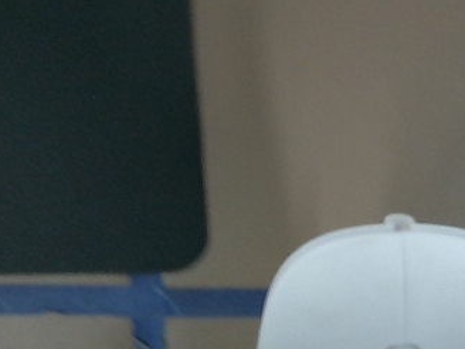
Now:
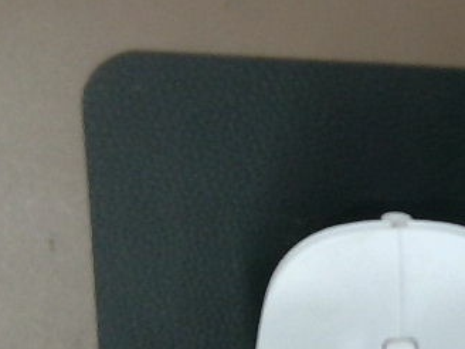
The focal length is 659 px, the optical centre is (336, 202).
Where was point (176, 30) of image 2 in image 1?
out of view
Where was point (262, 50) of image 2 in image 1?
out of view
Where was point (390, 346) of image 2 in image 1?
moved
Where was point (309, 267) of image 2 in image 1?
moved
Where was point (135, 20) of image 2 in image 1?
out of view
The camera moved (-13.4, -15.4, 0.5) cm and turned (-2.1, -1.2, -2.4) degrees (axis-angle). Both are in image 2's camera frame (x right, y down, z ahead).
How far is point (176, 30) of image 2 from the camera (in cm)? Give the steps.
In image 1: out of view, so can't triangulate
Depth by eye ≈ 12.8 cm
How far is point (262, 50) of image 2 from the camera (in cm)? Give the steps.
In image 1: out of view, so can't triangulate
Depth by eye ≈ 13.0 cm
